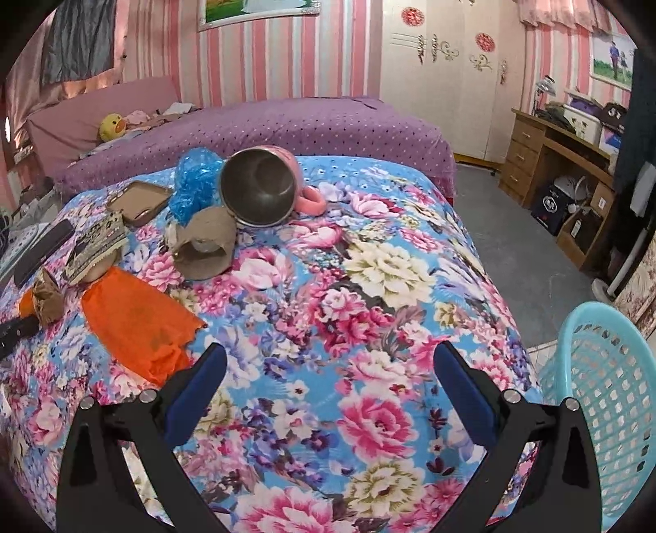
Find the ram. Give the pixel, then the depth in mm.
I don't see the ram anywhere in the frame.

What's the camera's distance to point (490, 345)?
136 mm.

Find a pink mug and give the pixel.
(262, 187)

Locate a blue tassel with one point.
No blue tassel in view, so I can't say.

Point (380, 76) and the floral bedspread seen at (369, 328): which is further from the camera?
Point (380, 76).

Find which of point (176, 118) and point (379, 414) lies farther from the camera.
Point (176, 118).

